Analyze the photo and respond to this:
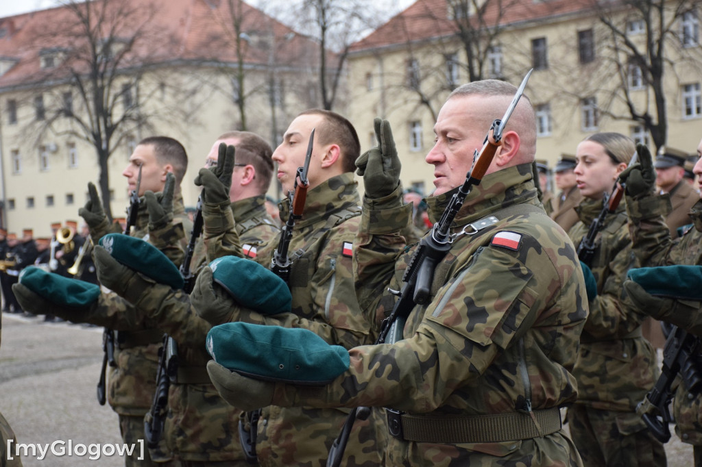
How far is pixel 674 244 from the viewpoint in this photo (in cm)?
475

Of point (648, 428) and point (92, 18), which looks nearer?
point (648, 428)

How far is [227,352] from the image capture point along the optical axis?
2.11 meters

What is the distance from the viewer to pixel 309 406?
219cm

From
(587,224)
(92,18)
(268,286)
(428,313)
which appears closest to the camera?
(428,313)

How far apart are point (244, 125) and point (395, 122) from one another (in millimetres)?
14003

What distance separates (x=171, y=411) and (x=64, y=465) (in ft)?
9.40

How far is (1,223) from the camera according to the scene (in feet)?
174

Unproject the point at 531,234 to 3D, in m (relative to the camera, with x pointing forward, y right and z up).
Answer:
(2.48, 0.57, 0.00)

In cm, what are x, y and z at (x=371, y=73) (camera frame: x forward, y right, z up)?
(3888, 103, 785)

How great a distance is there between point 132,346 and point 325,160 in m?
2.06

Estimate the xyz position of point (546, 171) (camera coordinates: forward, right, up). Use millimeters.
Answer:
(11117, 2745, 870)

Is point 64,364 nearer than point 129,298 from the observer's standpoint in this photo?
No

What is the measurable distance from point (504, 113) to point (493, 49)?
70.7 ft

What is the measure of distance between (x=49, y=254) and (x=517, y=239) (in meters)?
22.1

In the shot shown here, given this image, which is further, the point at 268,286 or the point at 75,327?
the point at 75,327

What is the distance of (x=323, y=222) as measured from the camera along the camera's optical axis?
4047 mm

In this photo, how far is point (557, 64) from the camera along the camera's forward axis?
94.5 ft

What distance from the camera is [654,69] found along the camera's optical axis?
20.8 metres

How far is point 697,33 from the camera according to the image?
28.6 m

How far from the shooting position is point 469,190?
2615 mm

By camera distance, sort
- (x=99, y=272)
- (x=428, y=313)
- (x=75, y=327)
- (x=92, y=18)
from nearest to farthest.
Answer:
(x=428, y=313) < (x=99, y=272) < (x=75, y=327) < (x=92, y=18)

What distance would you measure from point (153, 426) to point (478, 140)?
288 centimetres
